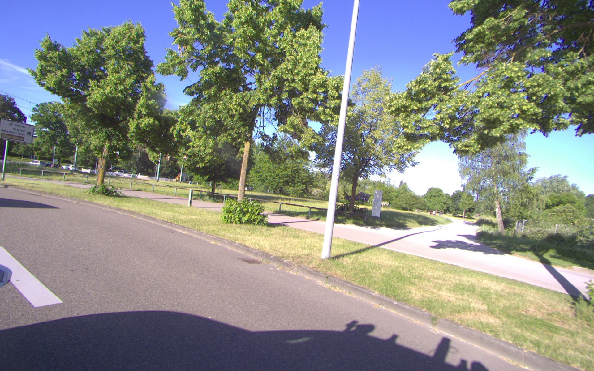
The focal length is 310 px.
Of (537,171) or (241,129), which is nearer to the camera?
(241,129)

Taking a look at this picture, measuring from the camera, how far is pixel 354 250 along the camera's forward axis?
30.4ft

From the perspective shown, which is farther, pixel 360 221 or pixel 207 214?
pixel 360 221

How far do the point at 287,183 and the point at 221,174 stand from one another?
1033 inches

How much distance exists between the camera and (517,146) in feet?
95.9

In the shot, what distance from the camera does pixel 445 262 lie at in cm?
904

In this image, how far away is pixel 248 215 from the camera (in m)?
11.1

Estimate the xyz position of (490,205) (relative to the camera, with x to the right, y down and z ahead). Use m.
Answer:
(19.17, 1.11, 30.41)

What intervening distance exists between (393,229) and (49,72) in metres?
18.6

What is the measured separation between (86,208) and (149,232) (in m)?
5.12

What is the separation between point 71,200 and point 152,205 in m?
3.34

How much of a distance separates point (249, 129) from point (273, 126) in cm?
261

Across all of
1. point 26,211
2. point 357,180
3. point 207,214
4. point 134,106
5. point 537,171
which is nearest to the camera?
point 26,211

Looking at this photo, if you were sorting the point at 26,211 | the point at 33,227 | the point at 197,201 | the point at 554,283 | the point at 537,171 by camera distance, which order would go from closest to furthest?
the point at 33,227
the point at 554,283
the point at 26,211
the point at 197,201
the point at 537,171

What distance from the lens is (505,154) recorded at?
29.3 m

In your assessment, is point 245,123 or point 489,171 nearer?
point 245,123

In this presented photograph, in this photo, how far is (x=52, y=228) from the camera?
7.11 m

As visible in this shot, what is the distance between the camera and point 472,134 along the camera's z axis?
6740 mm

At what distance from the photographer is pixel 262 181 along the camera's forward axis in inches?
1948

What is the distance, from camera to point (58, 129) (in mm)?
79912

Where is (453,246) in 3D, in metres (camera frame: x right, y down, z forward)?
(6.49, 2.11, 12.76)

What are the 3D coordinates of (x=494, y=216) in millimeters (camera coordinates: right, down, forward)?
(21128, 2356, 32826)

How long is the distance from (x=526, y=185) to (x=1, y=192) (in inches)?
1474
